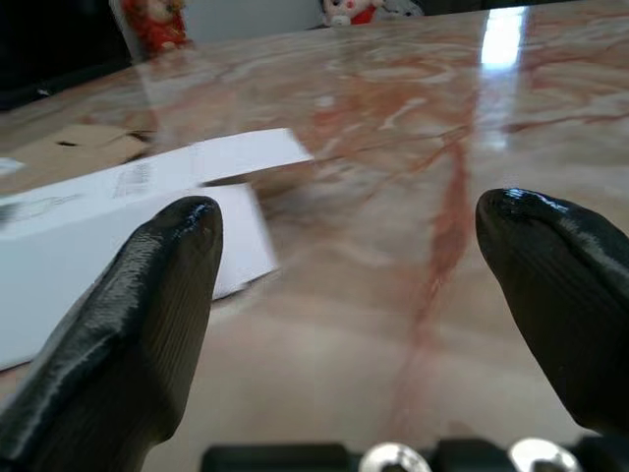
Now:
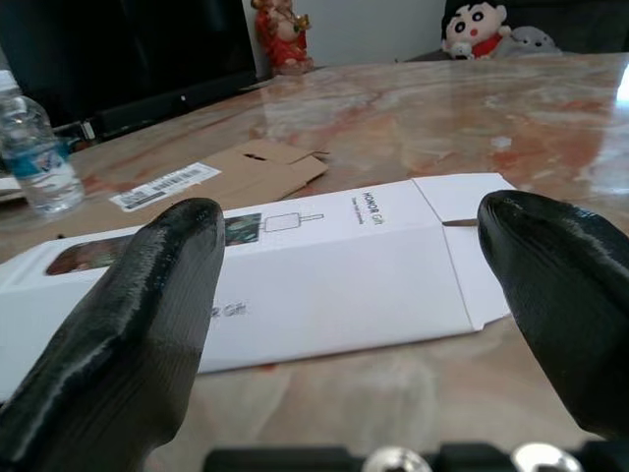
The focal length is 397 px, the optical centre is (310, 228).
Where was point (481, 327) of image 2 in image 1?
[238, 287]
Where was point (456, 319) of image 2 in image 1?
hidden
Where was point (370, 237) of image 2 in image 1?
[118, 210]
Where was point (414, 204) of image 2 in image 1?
[182, 169]
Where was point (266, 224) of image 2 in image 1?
[19, 212]
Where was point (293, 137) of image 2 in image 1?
[127, 119]
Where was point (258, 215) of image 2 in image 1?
[15, 204]
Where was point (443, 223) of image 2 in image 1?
[204, 184]
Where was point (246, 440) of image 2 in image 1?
out of view
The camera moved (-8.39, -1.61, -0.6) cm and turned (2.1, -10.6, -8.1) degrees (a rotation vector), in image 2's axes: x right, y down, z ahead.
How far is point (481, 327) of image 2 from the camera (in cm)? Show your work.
Same point in image 1: (238, 287)
Lens distortion: small
Without the rotation = (238, 287) rotated by (-2.1, 10.6, 8.1) degrees = (303, 295)
Shift in x = 303 - 481 = -178 px
Pixels from centre = 303 - 310 = -7 px
Depth = (focal length * move right - pixels from centre * move ahead) / shift = (397 * (-8.39) - (-7) * (-0.6)) / (-178) = (-3330.83 - 4.2) / (-178) = -3335.03 / (-178) = 18.7 cm
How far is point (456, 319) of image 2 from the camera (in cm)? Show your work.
Same point in image 1: hidden, so can't triangulate
Estimated depth ~ 18.6 cm
